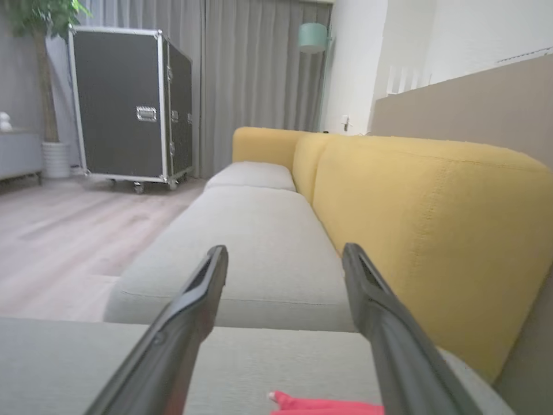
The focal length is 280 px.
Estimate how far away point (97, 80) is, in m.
2.228
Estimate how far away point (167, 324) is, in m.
0.074
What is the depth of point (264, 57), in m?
3.251
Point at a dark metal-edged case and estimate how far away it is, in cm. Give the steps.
Position in the image: (131, 68)
Opposite edges: (129, 29), (135, 189)
Apparent size = √((135 − 129)² + (189 − 29)²) = 160 px
Real size ≈ 127.3 cm
Distance from the camera = focal length × real size / apparent size = 280 × 127.3 / 160 = 222.8 cm
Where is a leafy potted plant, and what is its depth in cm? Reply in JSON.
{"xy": [41, 18], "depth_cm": 238.8}
